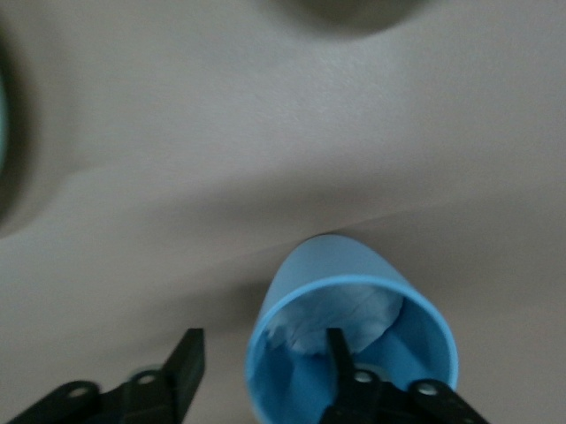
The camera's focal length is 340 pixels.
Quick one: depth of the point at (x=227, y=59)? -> Estimated at 7.9 inches.
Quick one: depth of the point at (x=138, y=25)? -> Estimated at 7.8 inches.
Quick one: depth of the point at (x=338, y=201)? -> Estimated at 8.5 inches.
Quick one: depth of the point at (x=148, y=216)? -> Estimated at 8.7 inches.
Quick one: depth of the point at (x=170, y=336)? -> Estimated at 9.3 inches.
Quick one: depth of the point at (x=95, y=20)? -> Estimated at 7.8 inches.
